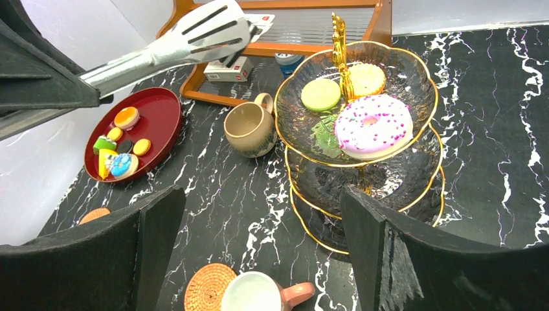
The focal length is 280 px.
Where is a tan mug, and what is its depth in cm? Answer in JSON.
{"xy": [250, 111], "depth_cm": 56.3}
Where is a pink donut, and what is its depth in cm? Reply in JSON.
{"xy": [374, 124], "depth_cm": 24.3}
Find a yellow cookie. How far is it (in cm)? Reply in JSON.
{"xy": [142, 146], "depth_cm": 70.7}
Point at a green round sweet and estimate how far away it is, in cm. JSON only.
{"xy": [321, 93], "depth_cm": 31.6}
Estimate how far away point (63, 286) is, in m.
0.063
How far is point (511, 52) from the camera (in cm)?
52.3
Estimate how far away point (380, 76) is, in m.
0.294
